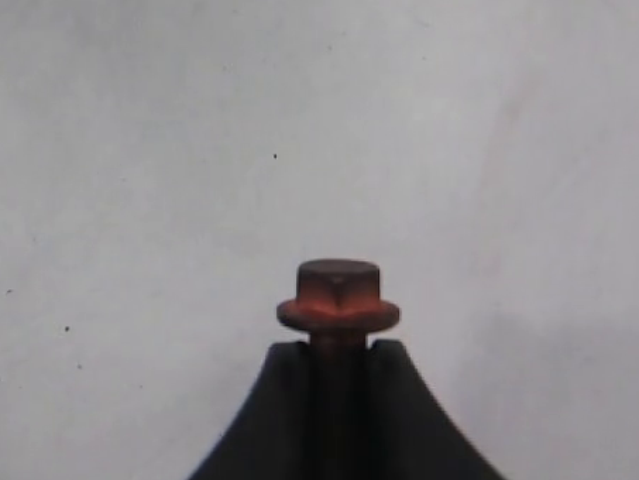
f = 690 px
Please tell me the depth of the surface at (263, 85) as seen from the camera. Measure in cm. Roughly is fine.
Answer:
28 cm
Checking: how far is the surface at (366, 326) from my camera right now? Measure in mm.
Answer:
113 mm
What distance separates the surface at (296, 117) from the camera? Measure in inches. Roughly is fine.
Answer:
11 in
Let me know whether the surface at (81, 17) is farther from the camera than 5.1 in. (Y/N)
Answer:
Y
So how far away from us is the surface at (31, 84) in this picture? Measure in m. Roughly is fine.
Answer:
0.27 m
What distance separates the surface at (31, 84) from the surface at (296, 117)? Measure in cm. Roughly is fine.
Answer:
10 cm
